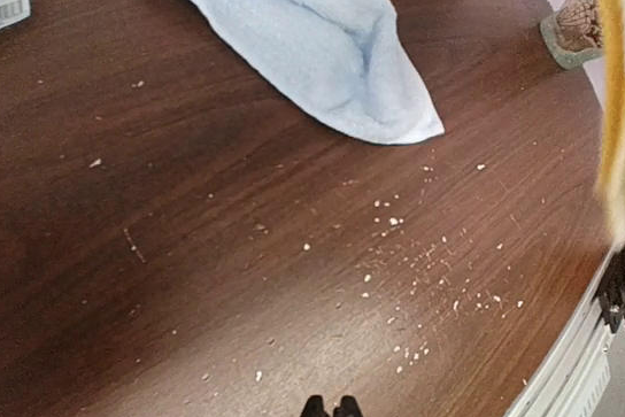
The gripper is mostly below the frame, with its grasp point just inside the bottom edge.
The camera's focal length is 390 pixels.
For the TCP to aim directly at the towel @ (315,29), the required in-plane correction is 10 millimetres left and 99 millimetres up.
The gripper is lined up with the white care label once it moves 175 millimetres left and 131 millimetres up.
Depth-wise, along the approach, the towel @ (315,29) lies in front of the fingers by 179 millimetres.
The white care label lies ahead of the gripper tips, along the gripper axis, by 116 millimetres.
